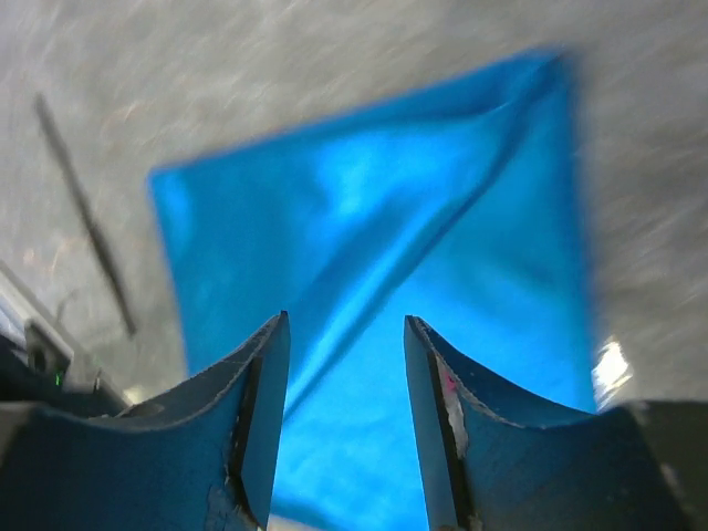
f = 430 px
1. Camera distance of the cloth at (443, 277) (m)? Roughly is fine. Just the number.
0.18
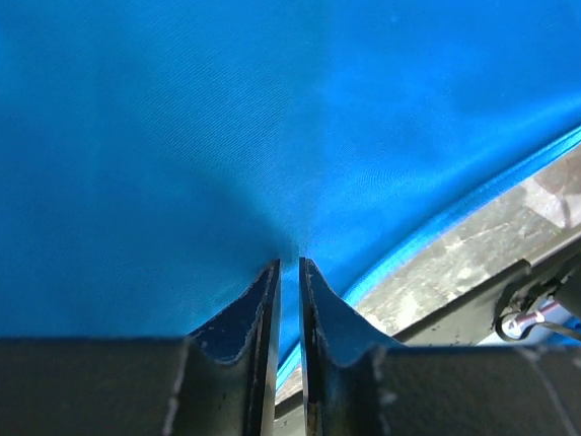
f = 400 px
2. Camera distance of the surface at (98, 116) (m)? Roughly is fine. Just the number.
0.10
